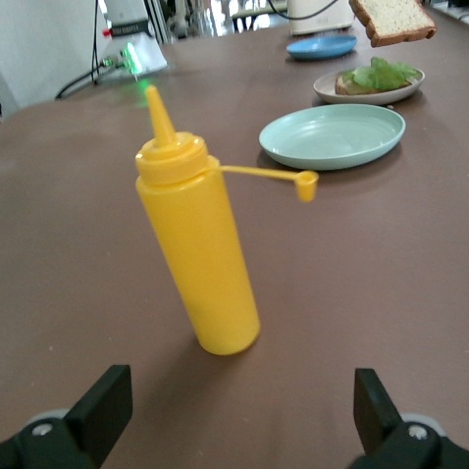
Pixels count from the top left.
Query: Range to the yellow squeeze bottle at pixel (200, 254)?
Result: About 0.218 metres.
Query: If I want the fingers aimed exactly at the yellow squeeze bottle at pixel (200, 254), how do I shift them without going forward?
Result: 0.029 metres left; 0.043 metres up.
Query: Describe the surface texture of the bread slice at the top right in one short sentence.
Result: The slice has a pale, speckled crumb with a browner crust around its edge.
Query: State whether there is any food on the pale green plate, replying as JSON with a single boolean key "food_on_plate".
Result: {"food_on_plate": false}
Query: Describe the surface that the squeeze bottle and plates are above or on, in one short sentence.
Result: It is a smooth, plain brown tabletop.
